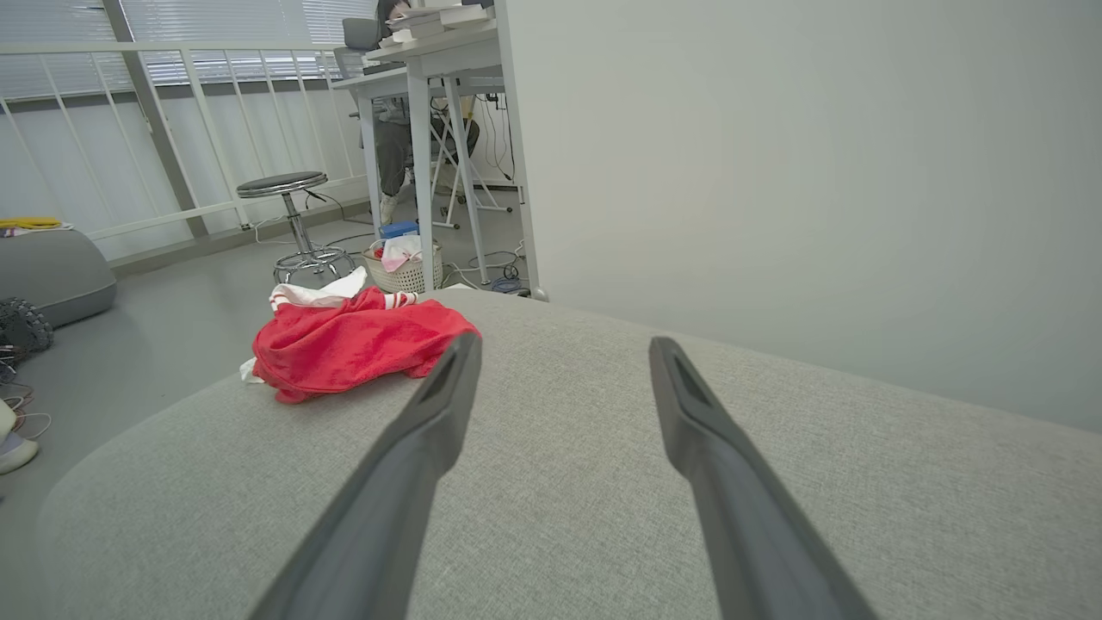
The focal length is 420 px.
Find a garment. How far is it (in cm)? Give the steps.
Location: (344, 344)
Opposite edges: (257, 360), (464, 318)
Apparent span = √((464 − 257)² + (360 − 318)²) = 211 px
Actual span ≈ 19.0 cm
Depth = focal length × actual span / apparent span = 420 × 19.0 / 211 = 37.8 cm
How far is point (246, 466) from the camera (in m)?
0.329
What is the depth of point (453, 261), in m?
1.942
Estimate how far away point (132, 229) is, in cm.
224.4
